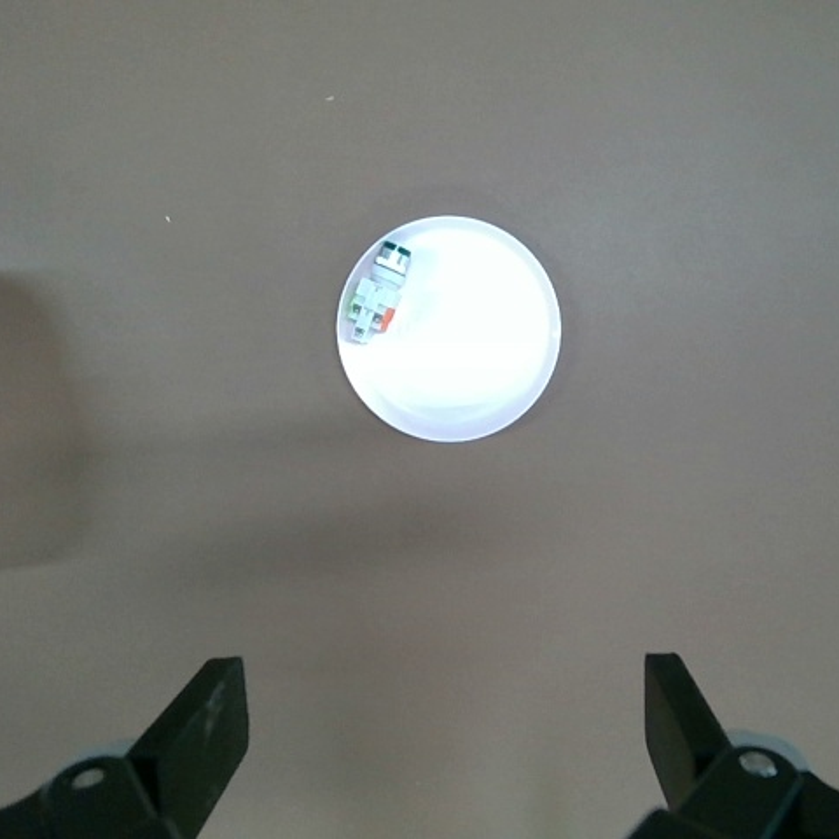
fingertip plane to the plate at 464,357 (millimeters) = 423
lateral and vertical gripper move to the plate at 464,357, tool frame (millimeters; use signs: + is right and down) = (-7, -66)
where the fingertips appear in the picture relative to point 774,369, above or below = below
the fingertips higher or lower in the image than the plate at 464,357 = lower
